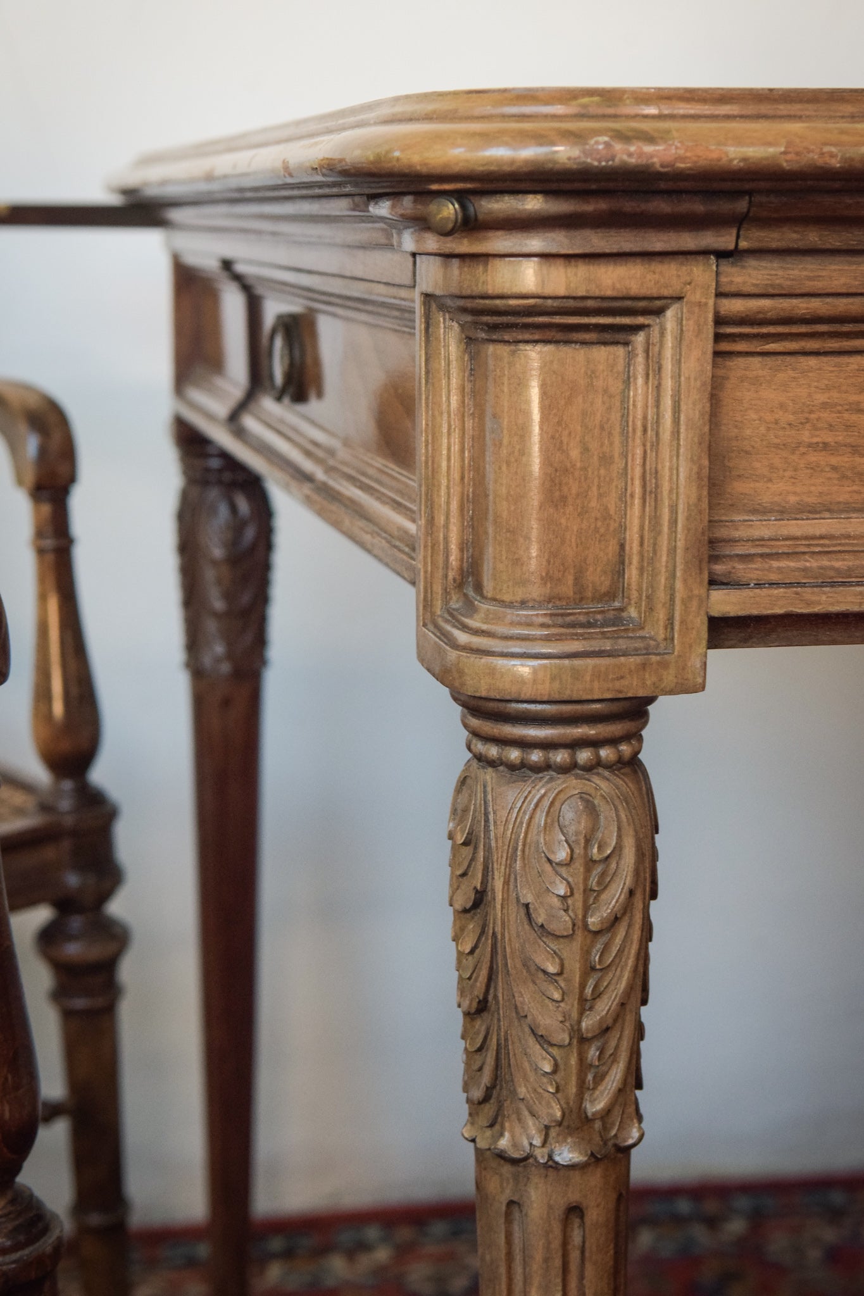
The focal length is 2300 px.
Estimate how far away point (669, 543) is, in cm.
80.5
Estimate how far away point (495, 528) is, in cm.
80.3
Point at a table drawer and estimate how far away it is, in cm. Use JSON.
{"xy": [310, 390], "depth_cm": 106.6}
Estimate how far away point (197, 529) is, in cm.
143.4
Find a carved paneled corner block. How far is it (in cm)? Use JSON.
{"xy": [566, 474], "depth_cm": 79.5}
